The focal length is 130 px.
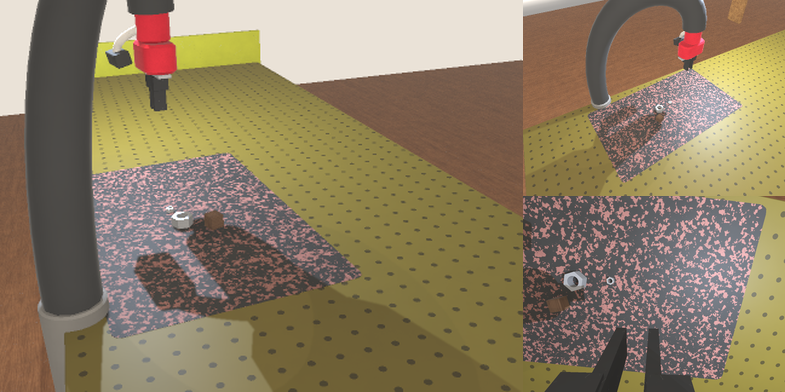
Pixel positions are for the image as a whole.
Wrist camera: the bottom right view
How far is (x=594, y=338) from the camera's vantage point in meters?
0.285

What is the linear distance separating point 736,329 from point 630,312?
223 mm

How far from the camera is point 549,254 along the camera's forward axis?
246 millimetres

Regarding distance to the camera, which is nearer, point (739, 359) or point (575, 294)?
point (575, 294)

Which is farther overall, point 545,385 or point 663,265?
point 545,385

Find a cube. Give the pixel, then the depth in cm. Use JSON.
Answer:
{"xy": [557, 304], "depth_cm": 24.3}

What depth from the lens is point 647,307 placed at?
0.879ft

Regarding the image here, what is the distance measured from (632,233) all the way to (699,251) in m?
0.124

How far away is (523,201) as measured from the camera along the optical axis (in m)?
0.227

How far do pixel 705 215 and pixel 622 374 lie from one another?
36.5 cm

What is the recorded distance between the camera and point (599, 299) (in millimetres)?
265

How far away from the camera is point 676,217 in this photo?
23.1 cm

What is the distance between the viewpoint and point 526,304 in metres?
0.269

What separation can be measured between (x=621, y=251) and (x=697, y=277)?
149mm

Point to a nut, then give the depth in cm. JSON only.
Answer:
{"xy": [608, 281], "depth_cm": 25.2}

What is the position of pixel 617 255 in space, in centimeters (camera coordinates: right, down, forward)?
(-6.7, -7.1, 24.6)

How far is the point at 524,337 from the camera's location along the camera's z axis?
0.936 feet

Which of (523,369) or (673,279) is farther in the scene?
(523,369)

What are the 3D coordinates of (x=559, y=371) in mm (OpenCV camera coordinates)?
(-215, 176, 304)
